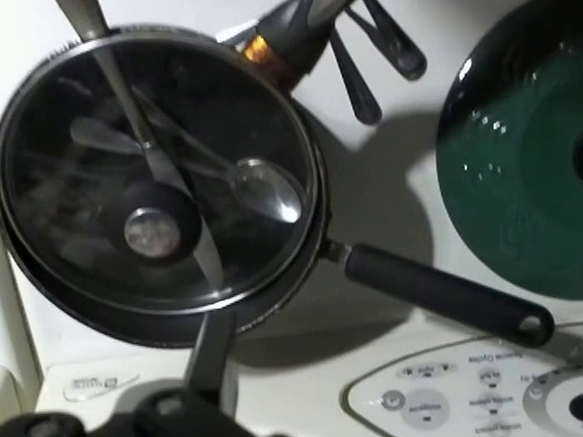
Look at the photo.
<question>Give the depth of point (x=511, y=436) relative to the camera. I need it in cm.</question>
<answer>48.0 cm</answer>
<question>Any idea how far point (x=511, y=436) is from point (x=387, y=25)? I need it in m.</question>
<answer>0.310 m</answer>
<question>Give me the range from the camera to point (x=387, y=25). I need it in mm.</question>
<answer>533 mm</answer>
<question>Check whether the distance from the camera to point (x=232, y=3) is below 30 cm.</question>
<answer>No</answer>
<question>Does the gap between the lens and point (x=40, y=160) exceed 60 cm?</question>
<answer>No</answer>
